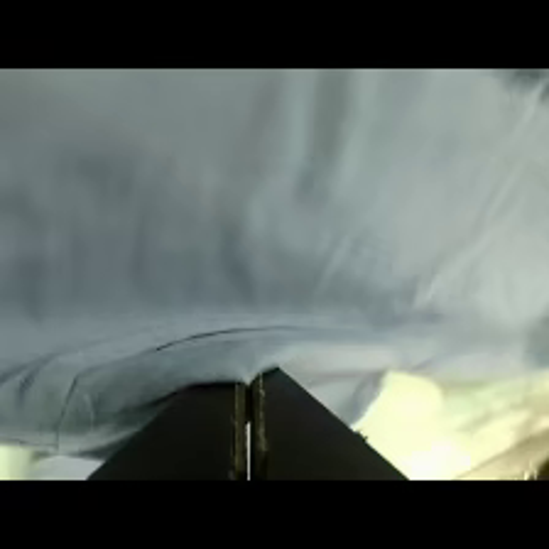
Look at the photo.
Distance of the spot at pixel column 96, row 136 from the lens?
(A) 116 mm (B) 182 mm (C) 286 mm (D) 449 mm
B

